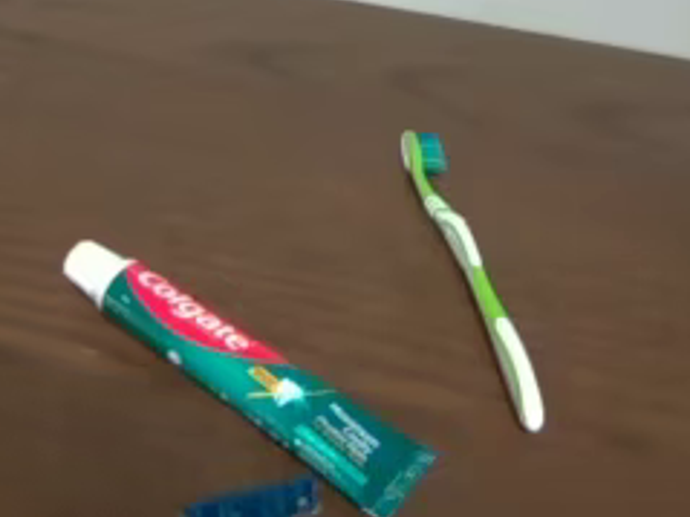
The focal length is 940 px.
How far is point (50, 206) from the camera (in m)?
0.390
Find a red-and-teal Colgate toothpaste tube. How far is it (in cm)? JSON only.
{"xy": [370, 460], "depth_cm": 29.2}
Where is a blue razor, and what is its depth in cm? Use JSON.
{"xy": [255, 509], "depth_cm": 28.0}
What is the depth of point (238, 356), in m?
0.311
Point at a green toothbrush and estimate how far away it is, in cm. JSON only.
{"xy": [422, 148], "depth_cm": 45.3}
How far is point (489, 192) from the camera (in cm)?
45.4
